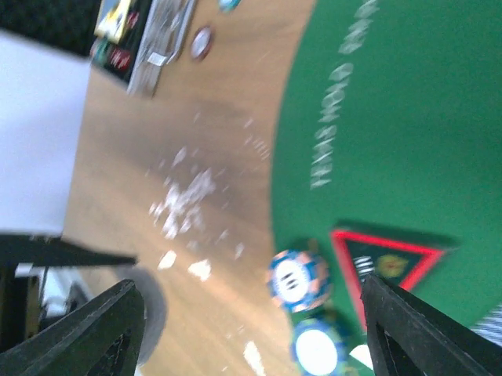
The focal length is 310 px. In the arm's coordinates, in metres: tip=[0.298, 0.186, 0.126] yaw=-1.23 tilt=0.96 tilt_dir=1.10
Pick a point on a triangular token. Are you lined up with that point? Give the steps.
Triangular token: at (403, 262)
Going straight down, the gripper lands at: (386, 271)
Gap right in the picture ≈ 0.009 m
Gap up in the picture ≈ 0.005 m
Picture right, in the arm's axes = (cos(yaw), sin(yaw)) = (cos(-1.23), sin(-1.23)) = (0.334, -0.942)
Picture up, in the arm's axes = (-sin(yaw), cos(yaw)) = (0.942, 0.334)
Move = gap right × picture right + gap up × picture up = 0.009 × (0.334, -0.942) + 0.005 × (0.942, 0.334) = (0.008, -0.007) m
Goal = tip + move = (0.298, 0.186) + (0.008, -0.007) = (0.306, 0.179) m
Distance to move = √(0.008² + (-0.007)²) = 0.011 m
Lined up (within 0.02 m)? 0.011 < 0.02, so yes
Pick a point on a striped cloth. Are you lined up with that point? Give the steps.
Striped cloth: at (489, 328)
Going straight down, the gripper lands at: (386, 271)
Gap right in the picture ≈ 0.041 m
Gap up in the picture ≈ -0.024 m
Picture right, in the arm's axes = (cos(yaw), sin(yaw)) = (cos(-1.23), sin(-1.23)) = (0.334, -0.942)
Picture up, in the arm's axes = (-sin(yaw), cos(yaw)) = (0.942, 0.334)
Move = gap right × picture right + gap up × picture up = 0.041 × (0.334, -0.942) + (-0.024) × (0.942, 0.334) = (-0.009, -0.047) m
Goal = tip + move = (0.298, 0.186) + (-0.009, -0.047) = (0.289, 0.139) m
Distance to move = √((-0.009)² + (-0.047)²) = 0.048 m
Lined up (within 0.02 m)? 0.048 ≥ 0.02, so no
